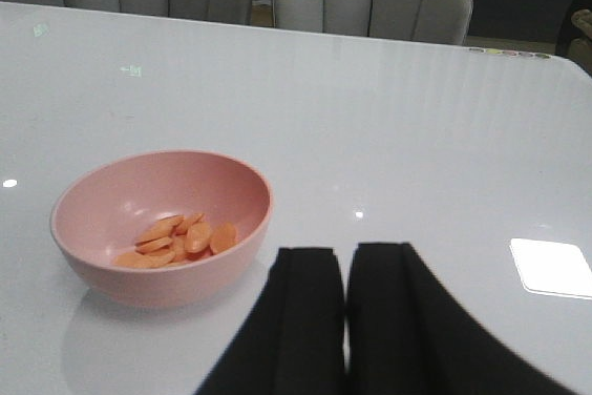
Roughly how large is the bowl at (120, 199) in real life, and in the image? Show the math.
Actual size ≈ 12.4 cm
Edge pixels: (51, 229), (266, 229)
Size in pixels = 266 - 51 = 215 px
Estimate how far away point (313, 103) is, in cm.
64.0
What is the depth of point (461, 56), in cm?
85.2
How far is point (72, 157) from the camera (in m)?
0.48
